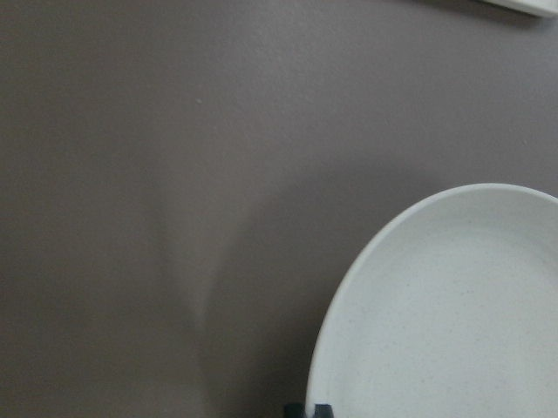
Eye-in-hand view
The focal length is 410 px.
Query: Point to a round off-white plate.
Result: (452, 322)
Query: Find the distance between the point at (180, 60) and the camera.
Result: about 20.5 centimeters
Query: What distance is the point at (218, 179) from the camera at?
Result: about 20.1 centimeters
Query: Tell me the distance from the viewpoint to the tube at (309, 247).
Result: not in this picture
